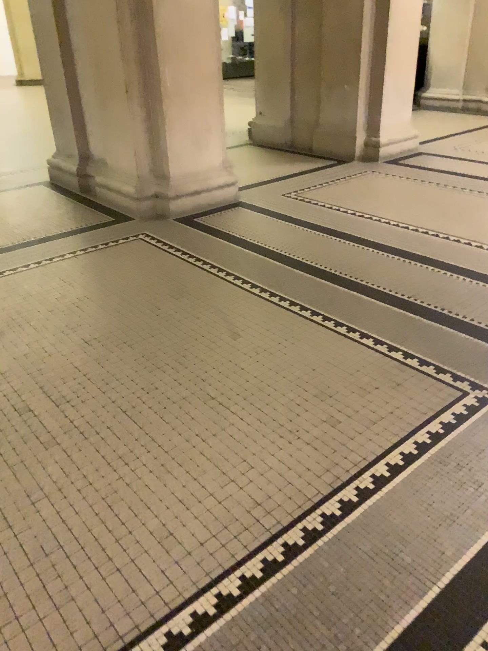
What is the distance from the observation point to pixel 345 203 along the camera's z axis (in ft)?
14.5

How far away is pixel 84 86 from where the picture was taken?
15.7 feet

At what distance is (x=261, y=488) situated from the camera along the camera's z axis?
5.68 feet

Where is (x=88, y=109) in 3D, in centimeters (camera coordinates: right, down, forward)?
(-139, -189, 485)

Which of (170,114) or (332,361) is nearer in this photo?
(332,361)

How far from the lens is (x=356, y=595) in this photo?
139 cm

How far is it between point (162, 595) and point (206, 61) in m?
3.85

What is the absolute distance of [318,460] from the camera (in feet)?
6.01

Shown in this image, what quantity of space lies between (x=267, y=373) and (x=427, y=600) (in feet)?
3.67

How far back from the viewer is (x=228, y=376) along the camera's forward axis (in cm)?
230

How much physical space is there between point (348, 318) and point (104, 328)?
48.6 inches

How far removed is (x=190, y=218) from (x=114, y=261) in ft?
3.06

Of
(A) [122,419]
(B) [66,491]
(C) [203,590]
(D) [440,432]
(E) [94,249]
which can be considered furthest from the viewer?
(E) [94,249]

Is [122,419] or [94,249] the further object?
[94,249]

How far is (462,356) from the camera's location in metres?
2.34

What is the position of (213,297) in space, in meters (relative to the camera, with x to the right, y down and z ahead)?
(-0.16, -0.12, 2.99)

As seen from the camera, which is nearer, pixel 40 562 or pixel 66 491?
pixel 40 562

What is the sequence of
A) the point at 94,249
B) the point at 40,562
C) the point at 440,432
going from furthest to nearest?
1. the point at 94,249
2. the point at 440,432
3. the point at 40,562

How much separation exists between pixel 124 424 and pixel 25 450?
1.17ft

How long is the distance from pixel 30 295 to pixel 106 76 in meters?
2.15

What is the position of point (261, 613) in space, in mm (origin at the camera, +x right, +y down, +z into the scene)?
(48, 741, 1354)

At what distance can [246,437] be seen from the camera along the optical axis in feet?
6.40

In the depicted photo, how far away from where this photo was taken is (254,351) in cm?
248
